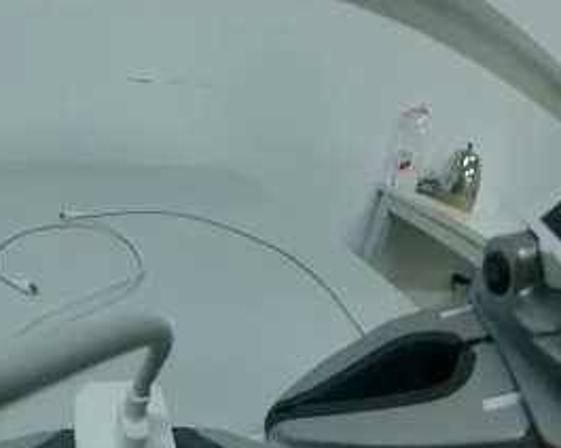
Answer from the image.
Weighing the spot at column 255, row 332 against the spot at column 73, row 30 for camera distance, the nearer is the spot at column 255, row 332.
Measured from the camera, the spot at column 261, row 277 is 373 mm away.
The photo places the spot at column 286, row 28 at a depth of 981 mm.
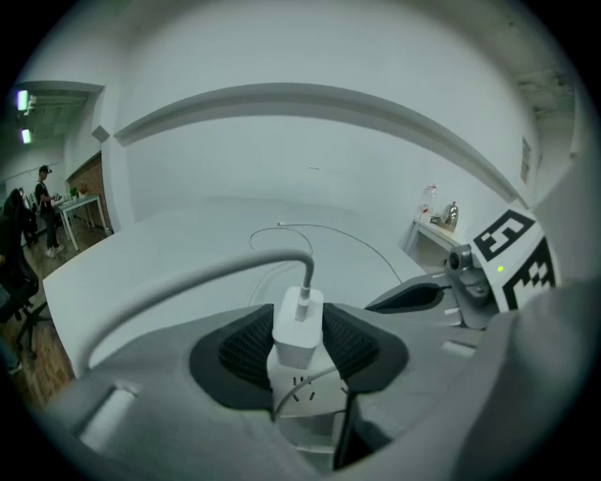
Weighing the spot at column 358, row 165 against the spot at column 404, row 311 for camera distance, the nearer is the spot at column 404, row 311.
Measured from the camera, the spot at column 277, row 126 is 823 mm away.
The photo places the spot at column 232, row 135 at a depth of 859 mm.
